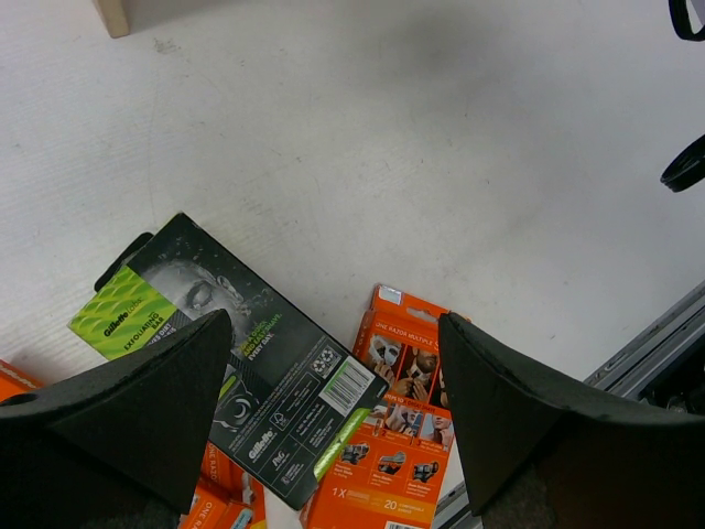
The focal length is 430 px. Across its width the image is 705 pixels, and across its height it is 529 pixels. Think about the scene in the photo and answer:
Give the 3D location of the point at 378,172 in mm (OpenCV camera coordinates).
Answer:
(25, -86, 386)

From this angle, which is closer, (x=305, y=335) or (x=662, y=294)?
(x=305, y=335)

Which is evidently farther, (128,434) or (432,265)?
(432,265)

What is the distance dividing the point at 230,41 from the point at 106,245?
0.194 metres

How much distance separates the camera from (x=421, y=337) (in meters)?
0.357

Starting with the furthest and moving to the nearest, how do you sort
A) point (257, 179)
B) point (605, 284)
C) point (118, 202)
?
1. point (605, 284)
2. point (257, 179)
3. point (118, 202)

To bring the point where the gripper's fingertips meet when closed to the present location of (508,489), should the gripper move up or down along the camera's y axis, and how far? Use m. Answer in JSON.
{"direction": "down", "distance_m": 0.028}

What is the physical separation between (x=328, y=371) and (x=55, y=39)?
315 millimetres

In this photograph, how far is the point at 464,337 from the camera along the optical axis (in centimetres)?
11.9

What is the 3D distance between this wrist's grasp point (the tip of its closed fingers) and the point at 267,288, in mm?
142

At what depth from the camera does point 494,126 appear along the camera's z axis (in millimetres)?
428

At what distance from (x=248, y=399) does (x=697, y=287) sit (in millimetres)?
518

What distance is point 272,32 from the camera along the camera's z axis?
1.209ft

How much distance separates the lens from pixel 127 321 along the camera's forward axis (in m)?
0.262

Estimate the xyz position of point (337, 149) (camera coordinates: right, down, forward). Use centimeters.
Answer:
(-1.1, -10.4, 37.6)

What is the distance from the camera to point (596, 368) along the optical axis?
0.438 m

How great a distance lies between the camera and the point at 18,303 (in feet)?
0.964

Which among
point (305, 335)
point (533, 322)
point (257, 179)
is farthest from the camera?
point (533, 322)

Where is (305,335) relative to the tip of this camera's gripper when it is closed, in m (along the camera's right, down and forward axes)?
(-0.024, 0.026, 0.131)

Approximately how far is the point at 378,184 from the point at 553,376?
0.310m

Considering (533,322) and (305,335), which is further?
(533,322)

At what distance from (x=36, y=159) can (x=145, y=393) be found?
304 millimetres

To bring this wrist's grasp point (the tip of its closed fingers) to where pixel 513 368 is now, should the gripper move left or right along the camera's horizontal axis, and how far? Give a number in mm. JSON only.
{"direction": "right", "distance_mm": 41}

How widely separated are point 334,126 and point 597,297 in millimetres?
319

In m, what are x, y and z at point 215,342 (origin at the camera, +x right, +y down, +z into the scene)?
(-0.041, 0.022, 0.132)

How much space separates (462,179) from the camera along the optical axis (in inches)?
16.18

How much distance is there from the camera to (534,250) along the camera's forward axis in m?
0.428
